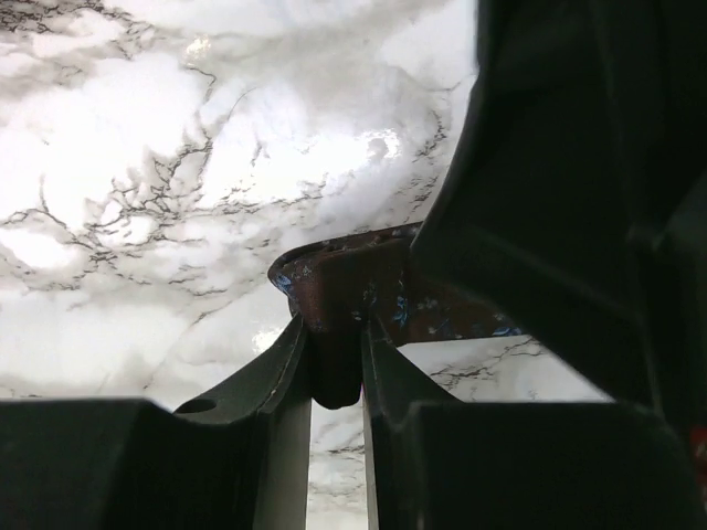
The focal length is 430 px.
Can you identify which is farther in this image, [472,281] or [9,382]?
[9,382]

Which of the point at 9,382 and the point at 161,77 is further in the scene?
the point at 9,382

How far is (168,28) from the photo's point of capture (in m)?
0.188

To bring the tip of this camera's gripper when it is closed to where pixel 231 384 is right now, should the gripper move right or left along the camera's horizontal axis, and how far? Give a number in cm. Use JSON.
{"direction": "left", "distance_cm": 1.8}

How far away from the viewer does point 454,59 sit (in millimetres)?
173

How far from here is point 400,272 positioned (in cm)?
14.4

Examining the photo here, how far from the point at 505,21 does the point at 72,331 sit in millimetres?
250

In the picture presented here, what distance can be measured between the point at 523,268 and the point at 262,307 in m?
0.140

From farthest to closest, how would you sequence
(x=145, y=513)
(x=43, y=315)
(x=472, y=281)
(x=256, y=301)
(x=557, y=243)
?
(x=43, y=315) → (x=256, y=301) → (x=472, y=281) → (x=557, y=243) → (x=145, y=513)

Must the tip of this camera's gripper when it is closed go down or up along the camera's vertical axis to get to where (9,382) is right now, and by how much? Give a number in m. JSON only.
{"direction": "down", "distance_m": 0.044}

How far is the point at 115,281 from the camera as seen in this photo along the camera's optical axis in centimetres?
21.6

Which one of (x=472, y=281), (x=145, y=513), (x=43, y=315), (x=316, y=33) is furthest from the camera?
(x=43, y=315)

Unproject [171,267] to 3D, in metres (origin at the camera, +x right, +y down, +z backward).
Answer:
(-0.090, -0.001, -0.209)

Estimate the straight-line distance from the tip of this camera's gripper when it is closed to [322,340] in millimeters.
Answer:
34

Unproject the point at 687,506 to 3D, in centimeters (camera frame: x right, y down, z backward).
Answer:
(2.3, 1.6, -3.0)

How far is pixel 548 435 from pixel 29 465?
0.038 meters

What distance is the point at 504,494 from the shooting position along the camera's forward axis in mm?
29

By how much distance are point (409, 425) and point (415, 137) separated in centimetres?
16.4

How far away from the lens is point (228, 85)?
0.619 ft

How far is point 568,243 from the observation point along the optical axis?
76mm

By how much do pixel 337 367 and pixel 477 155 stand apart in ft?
0.174

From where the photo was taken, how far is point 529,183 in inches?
2.97

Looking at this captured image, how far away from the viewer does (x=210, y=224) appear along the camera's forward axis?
20.2cm

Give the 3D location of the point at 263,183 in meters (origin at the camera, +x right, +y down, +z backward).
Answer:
(-0.042, -0.039, -0.194)

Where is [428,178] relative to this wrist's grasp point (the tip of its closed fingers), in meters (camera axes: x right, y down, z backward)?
(0.037, -0.058, -0.034)
